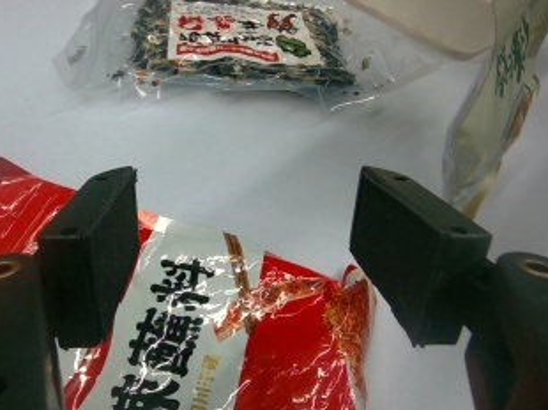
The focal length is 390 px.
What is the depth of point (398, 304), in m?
0.090
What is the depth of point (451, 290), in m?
0.078
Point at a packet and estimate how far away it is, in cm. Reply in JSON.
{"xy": [301, 48], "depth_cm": 30.5}
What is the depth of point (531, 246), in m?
0.224
